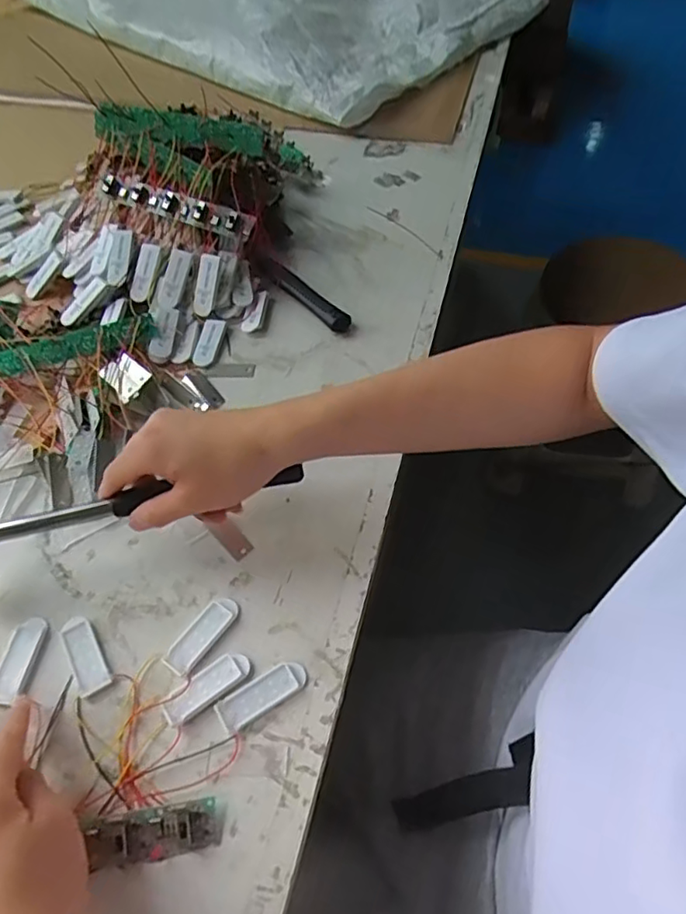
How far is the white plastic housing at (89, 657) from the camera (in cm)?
39.8
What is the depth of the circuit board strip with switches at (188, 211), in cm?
58.8
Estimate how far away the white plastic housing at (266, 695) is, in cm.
37.6
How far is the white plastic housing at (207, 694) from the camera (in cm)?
37.9
